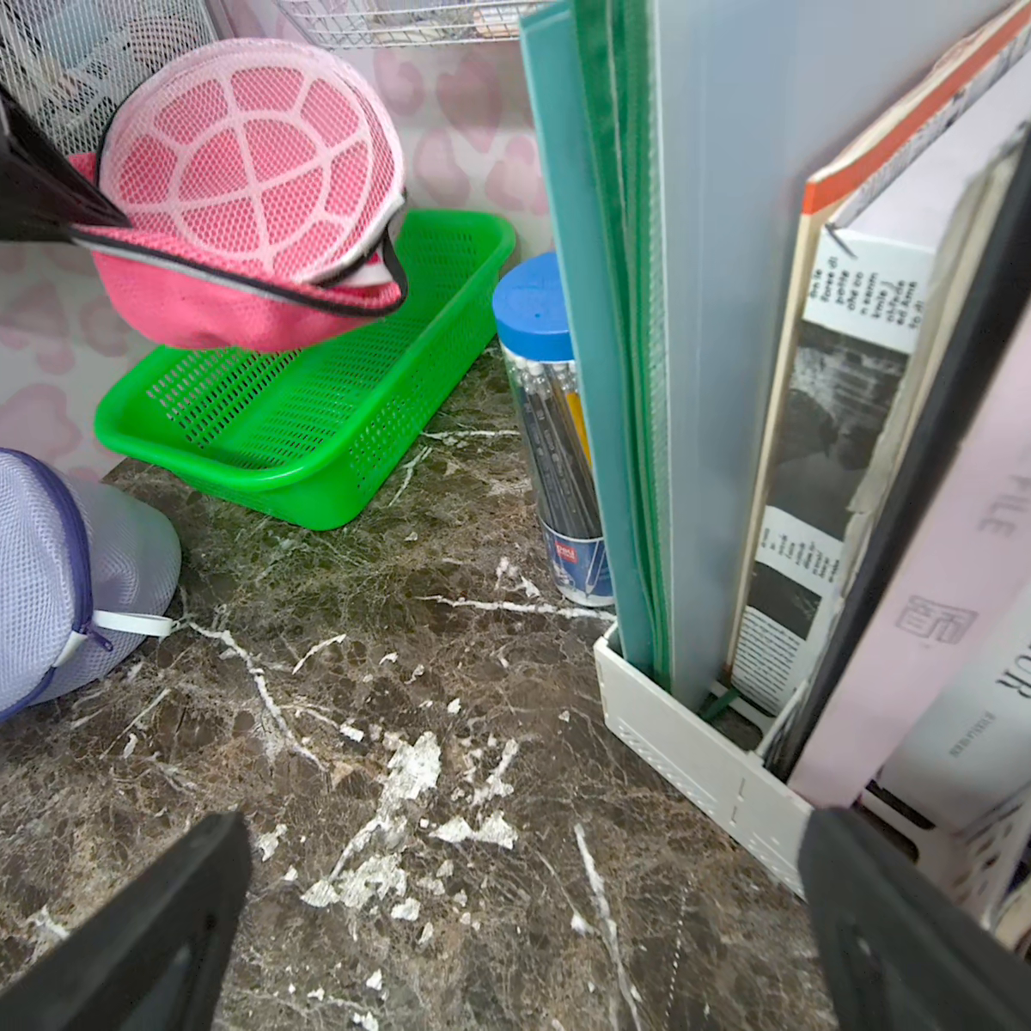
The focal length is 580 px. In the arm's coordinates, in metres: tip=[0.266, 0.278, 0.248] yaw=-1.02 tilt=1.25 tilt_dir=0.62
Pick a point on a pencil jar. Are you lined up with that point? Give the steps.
Pencil jar: pixel (531, 313)
Going straight down, the gripper lands at: (617, 1028)
Offset right in the picture ≈ 0.000 m
Offset up in the picture ≈ 0.211 m
Picture right, in the arm's axes = (cos(yaw), sin(yaw)) = (cos(-1.02), sin(-1.02)) = (0.523, -0.852)
Picture up, in the arm's axes = (-sin(yaw), cos(yaw)) = (0.852, 0.523)
Move = offset right × picture right + offset up × picture up = 0.000 × (0.523, -0.852) + 0.211 × (0.852, 0.523) = (0.180, 0.110) m
Goal = tip + move = (0.266, 0.278) + (0.180, 0.110) = (0.446, 0.388) m
Length of the move = √(0.180² + 0.110²) = 0.211 m
Lined up (within 0.02 m)? 0.211 ≥ 0.02, so no
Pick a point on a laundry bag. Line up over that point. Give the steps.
Laundry bag: pixel (33, 585)
Going straight down, the gripper lands at: (617, 1028)
Offset right in the picture ≈ -0.346 m
Offset up in the picture ≈ 0.199 m
Picture right, in the arm's axes = (cos(yaw), sin(yaw)) = (cos(-1.02), sin(-1.02)) = (0.523, -0.852)
Picture up, in the arm's axes = (-sin(yaw), cos(yaw)) = (0.852, 0.523)
Move = offset right × picture right + offset up × picture up = -0.346 × (0.523, -0.852) + 0.199 × (0.852, 0.523) = (-0.011, 0.399) m
Goal = tip + move = (0.266, 0.278) + (-0.011, 0.399) = (0.255, 0.677) m
Length of the move = √((-0.011)² + 0.399²) = 0.399 m
Lined up before moving (within 0.02 m)? 0.399 ≥ 0.02, so no
